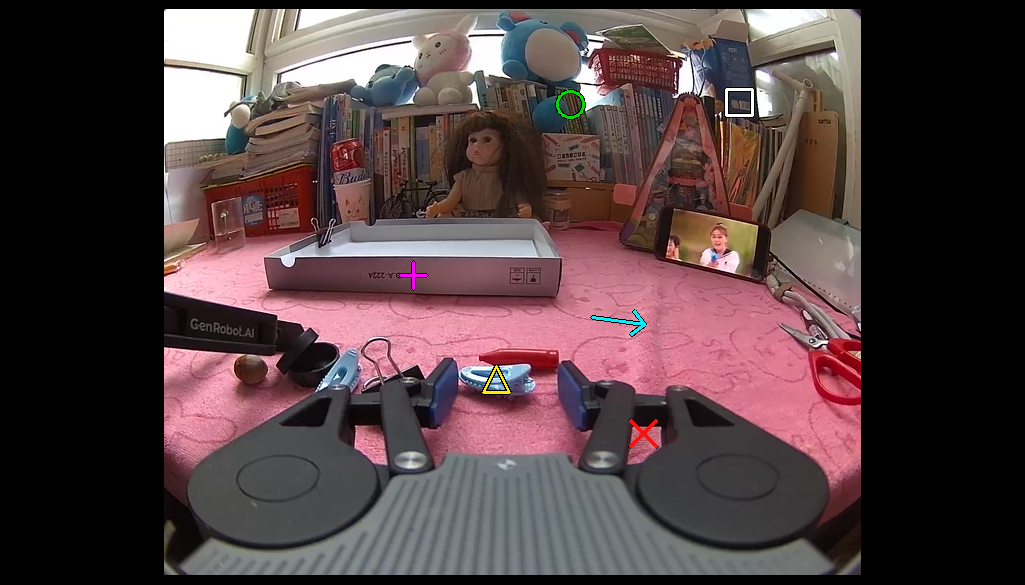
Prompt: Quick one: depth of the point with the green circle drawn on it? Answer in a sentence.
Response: Looking through the camera, the point with the green circle drawn on it is about 61.6 centimeters away.

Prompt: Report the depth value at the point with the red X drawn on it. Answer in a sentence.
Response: The distance from the camera to the point with the red X drawn on it comes out to 13.3 centimeters.

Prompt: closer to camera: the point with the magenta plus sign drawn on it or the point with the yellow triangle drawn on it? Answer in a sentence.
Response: Between the point with the magenta plus sign drawn on it and the point with the yellow triangle drawn on it, the one closer to the camera is the point with the yellow triangle drawn on it.

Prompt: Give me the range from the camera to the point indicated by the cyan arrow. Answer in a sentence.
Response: The camera is separated from the point indicated by the cyan arrow by 24.0 centimeters.

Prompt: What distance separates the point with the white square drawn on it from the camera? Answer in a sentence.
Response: From the look of it, the point with the white square drawn on it is 52.7 centimeters from the camera.

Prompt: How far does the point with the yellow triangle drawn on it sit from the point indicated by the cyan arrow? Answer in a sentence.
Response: The distance of the point indicated by the cyan arrow from the point with the yellow triangle drawn on it is about 13.8 centimeters.

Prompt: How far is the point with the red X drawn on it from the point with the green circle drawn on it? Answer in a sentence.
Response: Straight-line distance, the point with the red X drawn on it to the point with the green circle drawn on it: 67.6 centimeters.

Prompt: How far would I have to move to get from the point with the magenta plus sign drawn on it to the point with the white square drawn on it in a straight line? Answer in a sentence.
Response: The point with the magenta plus sign drawn on it and the point with the white square drawn on it are 78.7 centimeters apart.

